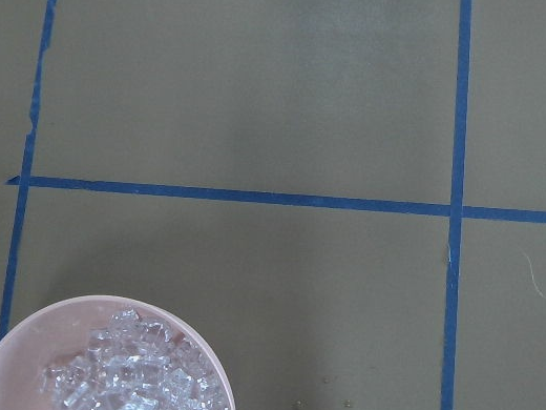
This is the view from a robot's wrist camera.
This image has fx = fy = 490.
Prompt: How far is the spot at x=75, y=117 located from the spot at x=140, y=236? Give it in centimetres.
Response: Straight-line distance, the spot at x=75, y=117 to the spot at x=140, y=236: 13.5cm.

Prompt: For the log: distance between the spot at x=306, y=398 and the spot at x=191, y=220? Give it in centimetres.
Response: The direct distance between the spot at x=306, y=398 and the spot at x=191, y=220 works out to 18.8cm.

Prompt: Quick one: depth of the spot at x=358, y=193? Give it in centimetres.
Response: The camera's distance to the spot at x=358, y=193 comes out to 43.5cm.

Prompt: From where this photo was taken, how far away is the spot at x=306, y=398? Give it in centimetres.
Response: The spot at x=306, y=398 has a depth from the camera of 42.3cm.

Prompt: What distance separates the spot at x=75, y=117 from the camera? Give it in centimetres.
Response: The distance between the lens and the spot at x=75, y=117 is 47.6cm.

